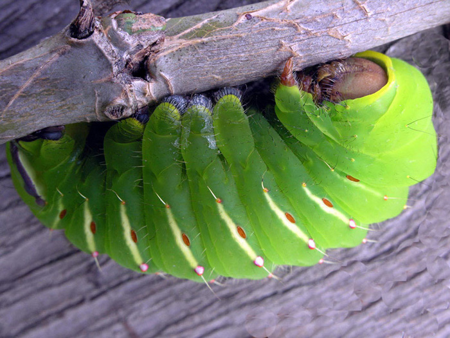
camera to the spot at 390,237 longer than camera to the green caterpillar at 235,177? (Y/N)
Y.

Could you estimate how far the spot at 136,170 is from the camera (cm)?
I'd say 7.6 cm.

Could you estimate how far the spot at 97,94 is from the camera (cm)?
Depth: 6.7 cm.

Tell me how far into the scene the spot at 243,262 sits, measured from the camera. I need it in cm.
About 7.5 cm.

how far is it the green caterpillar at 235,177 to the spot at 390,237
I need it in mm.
Estimated: 44 mm.

